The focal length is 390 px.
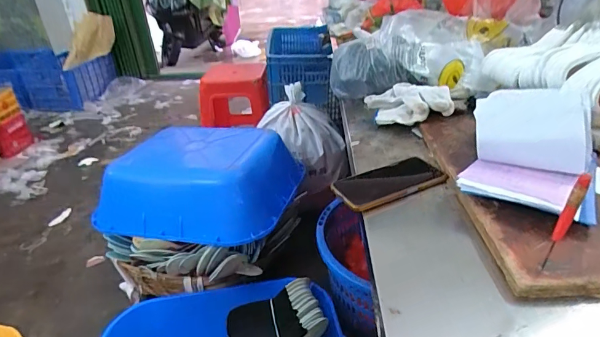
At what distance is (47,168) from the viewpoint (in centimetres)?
215.4

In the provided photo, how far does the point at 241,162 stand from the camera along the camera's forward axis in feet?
3.499

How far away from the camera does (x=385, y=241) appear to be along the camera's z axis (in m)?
0.487

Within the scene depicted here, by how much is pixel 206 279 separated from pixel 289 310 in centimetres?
27.7

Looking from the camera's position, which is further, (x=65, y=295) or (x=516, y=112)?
(x=65, y=295)

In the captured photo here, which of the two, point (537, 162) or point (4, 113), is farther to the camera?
point (4, 113)

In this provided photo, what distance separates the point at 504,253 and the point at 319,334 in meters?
0.609

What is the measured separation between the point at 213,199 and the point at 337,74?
18.22 inches

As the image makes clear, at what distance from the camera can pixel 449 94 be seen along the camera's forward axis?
2.405 feet

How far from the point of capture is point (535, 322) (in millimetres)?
369

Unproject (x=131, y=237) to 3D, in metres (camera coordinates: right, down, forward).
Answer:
(-0.491, 0.201, 1.136)

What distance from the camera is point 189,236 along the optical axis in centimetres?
104.9

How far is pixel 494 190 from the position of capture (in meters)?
0.484

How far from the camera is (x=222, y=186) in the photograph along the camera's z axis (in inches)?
41.15

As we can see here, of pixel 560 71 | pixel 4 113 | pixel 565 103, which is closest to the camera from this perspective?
pixel 565 103

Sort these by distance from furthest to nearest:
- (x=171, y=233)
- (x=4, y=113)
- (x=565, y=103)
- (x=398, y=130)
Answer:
(x=4, y=113) > (x=171, y=233) > (x=398, y=130) > (x=565, y=103)

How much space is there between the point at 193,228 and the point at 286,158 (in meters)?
0.395

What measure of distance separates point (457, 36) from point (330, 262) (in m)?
0.653

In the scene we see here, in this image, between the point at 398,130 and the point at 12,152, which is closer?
the point at 398,130

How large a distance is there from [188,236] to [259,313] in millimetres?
279

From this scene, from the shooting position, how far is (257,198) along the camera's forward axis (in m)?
1.057

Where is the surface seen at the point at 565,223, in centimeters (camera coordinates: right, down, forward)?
(24.8, 5.1, 36.3)

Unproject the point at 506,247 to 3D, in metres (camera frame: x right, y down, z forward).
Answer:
(0.228, 0.087, 0.430)
